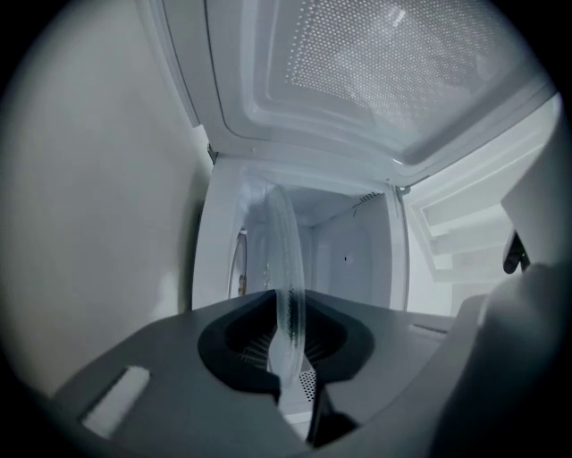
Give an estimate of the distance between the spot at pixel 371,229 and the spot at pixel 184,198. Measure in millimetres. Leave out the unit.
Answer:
214
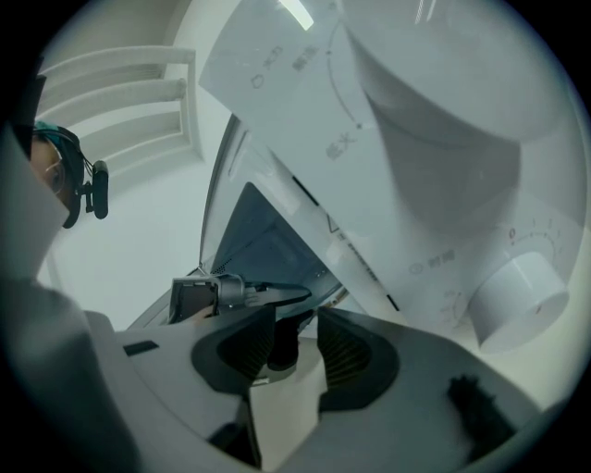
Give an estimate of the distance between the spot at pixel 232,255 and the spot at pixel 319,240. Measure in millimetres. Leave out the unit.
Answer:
298
